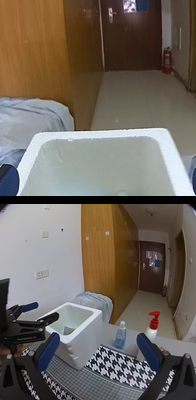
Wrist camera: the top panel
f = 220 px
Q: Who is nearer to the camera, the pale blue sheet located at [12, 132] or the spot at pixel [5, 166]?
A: The spot at pixel [5, 166]
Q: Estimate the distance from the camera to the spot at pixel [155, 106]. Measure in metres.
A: Roughly 2.45 m
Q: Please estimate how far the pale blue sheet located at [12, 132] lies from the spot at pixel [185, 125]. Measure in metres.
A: Roughly 1.59 m
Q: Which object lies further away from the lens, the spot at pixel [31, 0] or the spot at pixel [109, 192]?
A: The spot at pixel [31, 0]
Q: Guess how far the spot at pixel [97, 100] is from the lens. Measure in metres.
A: Roughly 2.69 m
